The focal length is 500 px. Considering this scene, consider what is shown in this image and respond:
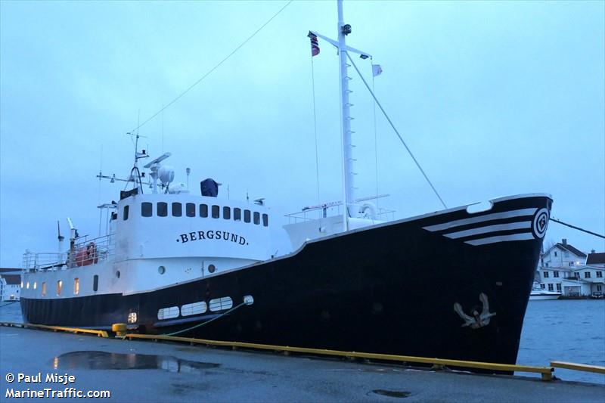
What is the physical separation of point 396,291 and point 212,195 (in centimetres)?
988

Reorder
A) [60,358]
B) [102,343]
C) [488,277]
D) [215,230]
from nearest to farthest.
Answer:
[488,277] → [60,358] → [102,343] → [215,230]

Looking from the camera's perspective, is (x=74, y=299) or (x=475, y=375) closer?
(x=475, y=375)

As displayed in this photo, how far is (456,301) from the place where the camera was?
354 inches

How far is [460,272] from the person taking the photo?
8.91 metres

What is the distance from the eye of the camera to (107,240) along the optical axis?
1811 cm

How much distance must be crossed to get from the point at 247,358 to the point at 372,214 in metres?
6.58

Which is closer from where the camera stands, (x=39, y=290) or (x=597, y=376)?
(x=597, y=376)

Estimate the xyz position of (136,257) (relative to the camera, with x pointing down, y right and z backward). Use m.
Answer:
(1.73, -5.13, -15.49)

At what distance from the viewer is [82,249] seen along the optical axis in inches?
820

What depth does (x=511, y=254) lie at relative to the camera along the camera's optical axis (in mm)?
8711

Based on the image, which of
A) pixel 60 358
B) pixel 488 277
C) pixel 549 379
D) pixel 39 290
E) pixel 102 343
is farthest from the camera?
pixel 39 290

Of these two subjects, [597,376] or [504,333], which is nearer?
[504,333]

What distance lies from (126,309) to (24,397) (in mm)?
8831

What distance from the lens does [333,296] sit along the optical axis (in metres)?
10.1

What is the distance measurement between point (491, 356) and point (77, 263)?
1775 centimetres

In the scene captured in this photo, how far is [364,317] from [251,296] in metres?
3.00

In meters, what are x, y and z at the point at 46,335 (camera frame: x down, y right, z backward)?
(4.77, -9.11, -17.84)

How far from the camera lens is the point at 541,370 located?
7594 mm

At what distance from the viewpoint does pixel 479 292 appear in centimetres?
892

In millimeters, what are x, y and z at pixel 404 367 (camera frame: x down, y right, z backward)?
(3005, 1846, -9094)

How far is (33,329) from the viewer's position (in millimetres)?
22047

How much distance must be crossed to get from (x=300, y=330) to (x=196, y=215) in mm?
7011
